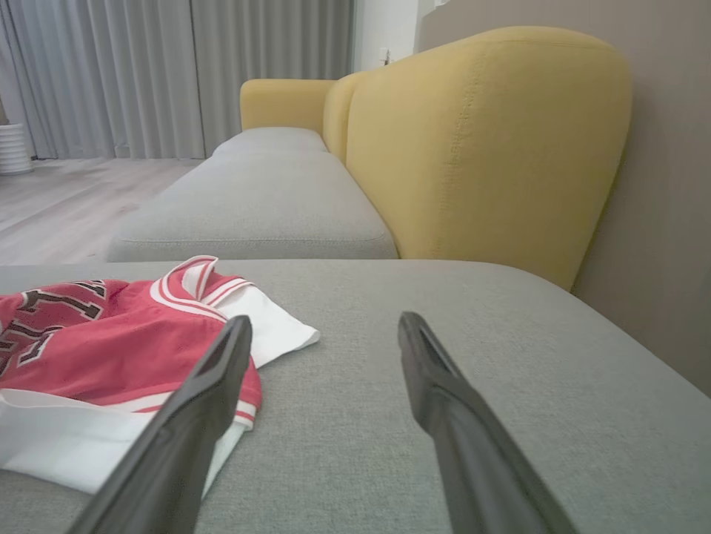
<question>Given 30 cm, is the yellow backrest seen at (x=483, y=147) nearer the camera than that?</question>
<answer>no</answer>
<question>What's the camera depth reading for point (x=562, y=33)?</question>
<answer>58.1 cm</answer>
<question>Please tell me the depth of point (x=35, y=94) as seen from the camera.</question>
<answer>314.0 cm</answer>
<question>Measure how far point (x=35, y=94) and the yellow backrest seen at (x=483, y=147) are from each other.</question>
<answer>428.0 cm</answer>
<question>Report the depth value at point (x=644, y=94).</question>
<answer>61.4 cm</answer>
